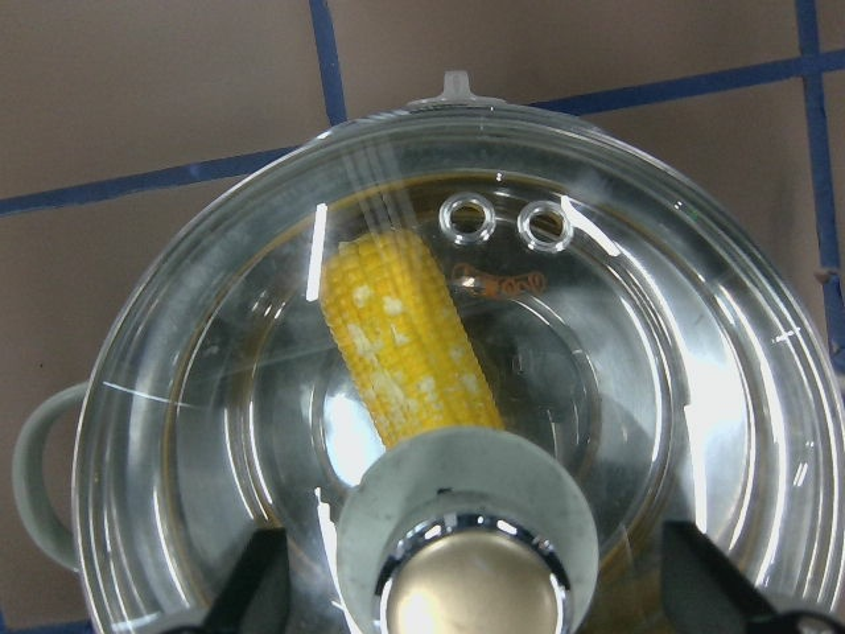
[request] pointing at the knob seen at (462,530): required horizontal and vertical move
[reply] To face the knob seen at (462,530) head-on, the hand should translate 0.3 centimeters to the left and 1.3 centimeters up.
